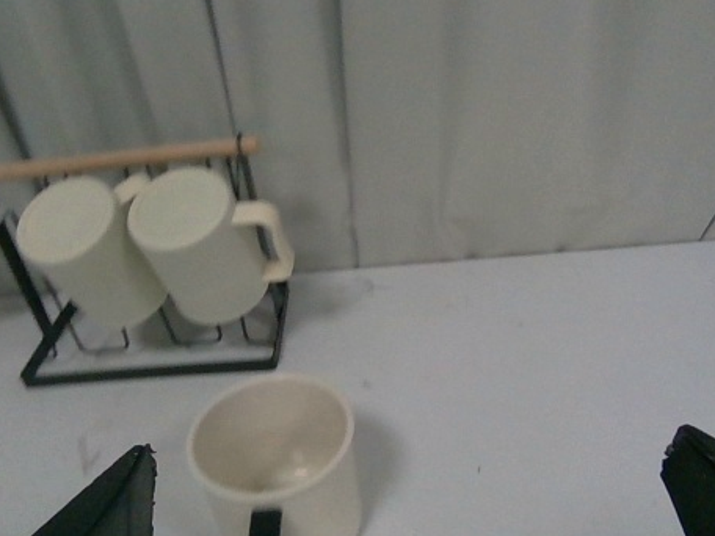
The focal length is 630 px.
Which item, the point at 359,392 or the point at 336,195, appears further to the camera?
the point at 336,195

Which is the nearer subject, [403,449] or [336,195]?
[403,449]

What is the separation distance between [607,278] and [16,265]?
0.519m

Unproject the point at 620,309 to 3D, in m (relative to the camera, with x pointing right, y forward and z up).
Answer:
(0.223, 0.537, -0.036)

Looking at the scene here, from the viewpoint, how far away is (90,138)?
52.7 cm

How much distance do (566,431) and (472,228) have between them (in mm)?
227

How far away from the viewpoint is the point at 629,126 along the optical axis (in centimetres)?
53.1

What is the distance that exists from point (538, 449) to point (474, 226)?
238mm

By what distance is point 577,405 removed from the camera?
44.7cm

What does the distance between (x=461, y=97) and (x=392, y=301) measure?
0.607ft

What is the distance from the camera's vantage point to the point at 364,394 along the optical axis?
18.70 inches

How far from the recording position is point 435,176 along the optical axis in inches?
21.85

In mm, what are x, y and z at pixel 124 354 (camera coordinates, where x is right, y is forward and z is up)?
(-203, 532, -76)

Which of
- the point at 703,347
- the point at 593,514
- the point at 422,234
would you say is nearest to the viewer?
the point at 593,514

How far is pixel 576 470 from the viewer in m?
0.397

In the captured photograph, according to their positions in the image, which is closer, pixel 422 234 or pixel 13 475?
pixel 13 475

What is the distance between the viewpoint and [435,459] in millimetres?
415

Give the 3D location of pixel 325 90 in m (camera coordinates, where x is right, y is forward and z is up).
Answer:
(-0.026, 0.514, 0.143)

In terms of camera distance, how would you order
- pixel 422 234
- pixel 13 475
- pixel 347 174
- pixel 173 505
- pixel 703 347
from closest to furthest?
pixel 173 505 < pixel 13 475 < pixel 703 347 < pixel 347 174 < pixel 422 234

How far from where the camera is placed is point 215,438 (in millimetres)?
363

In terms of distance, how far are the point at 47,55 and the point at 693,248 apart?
1.939ft

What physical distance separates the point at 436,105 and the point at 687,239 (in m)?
0.286

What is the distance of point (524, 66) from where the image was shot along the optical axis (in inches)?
19.69
